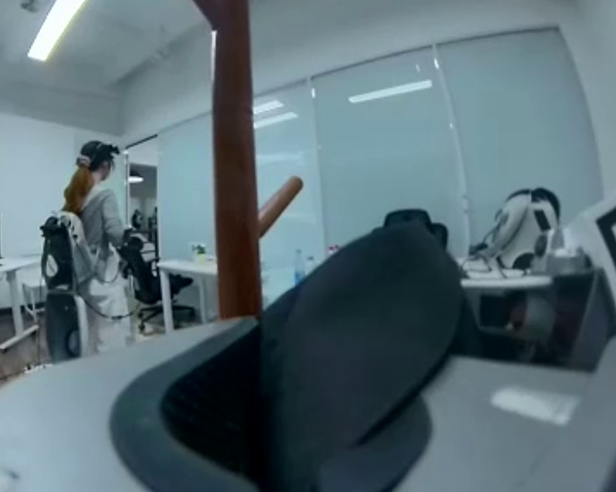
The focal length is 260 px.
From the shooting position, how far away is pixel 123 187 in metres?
3.384

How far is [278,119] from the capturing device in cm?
232.7

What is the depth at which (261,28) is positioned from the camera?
2192mm

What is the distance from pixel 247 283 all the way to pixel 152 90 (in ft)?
13.513

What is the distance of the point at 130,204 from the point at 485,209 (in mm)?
4508

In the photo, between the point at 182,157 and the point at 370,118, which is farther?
the point at 182,157

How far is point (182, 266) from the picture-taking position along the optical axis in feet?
6.956

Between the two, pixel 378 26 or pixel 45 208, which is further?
pixel 45 208

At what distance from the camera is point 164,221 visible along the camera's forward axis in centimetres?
307.4

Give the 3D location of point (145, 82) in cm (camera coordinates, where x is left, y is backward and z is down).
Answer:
(240.6, -291.7, -243.6)

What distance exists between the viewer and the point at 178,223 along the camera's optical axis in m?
2.979

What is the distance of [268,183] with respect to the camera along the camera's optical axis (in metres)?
2.455

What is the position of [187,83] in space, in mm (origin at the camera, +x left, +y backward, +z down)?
(1497, -2645, -2049)

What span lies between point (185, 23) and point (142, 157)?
7.030ft

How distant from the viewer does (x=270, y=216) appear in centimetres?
20.5

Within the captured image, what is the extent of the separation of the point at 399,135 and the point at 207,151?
80.10 inches

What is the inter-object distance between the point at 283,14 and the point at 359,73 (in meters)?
1.147

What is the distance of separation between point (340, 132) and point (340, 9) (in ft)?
4.172

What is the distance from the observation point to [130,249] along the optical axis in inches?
89.45

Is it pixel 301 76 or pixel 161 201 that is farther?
pixel 161 201

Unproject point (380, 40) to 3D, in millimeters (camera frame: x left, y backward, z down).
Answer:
(-723, -1866, -1755)
